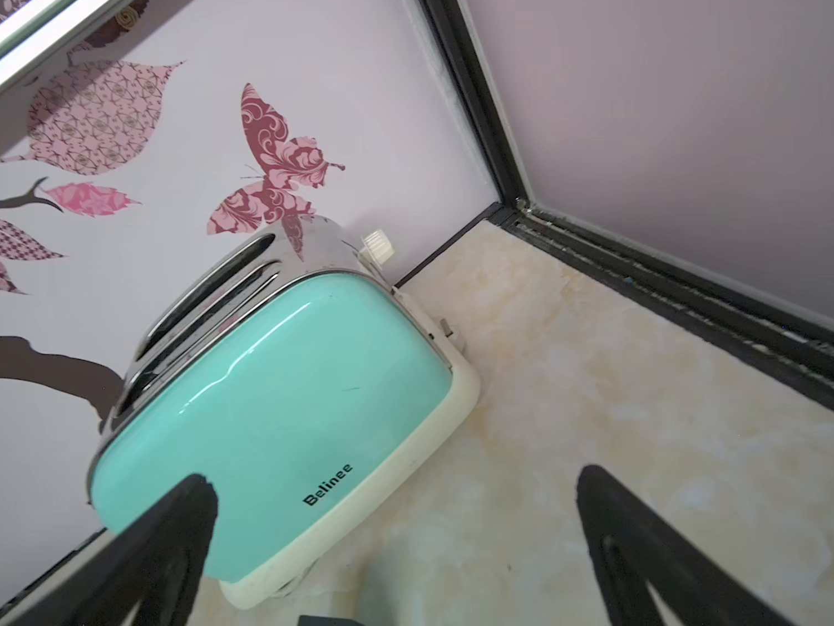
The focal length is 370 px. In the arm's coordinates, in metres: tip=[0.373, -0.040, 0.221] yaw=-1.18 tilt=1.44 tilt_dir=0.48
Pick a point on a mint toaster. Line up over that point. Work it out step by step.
Mint toaster: at (279, 409)
Going straight down, the gripper lands: below the picture
Offset right in the picture: about -0.135 m
Offset up in the picture: about 0.113 m
Picture right, in the arm's axes = (cos(yaw), sin(yaw)) = (cos(-1.18), sin(-1.18)) = (0.381, -0.925)
Picture up, in the arm's axes = (-sin(yaw), cos(yaw)) = (0.925, 0.381)
Move = offset right * picture right + offset up * picture up = -0.135 * (0.381, -0.925) + 0.113 * (0.925, 0.381) = (0.053, 0.168) m
Goal = tip + move = (0.373, -0.040) + (0.053, 0.168) = (0.426, 0.128) m
Length of the move = sqrt(0.053^2 + 0.168^2) = 0.176 m
Lined up to begin with (within 0.02 m)? 0.176 >= 0.02, so no
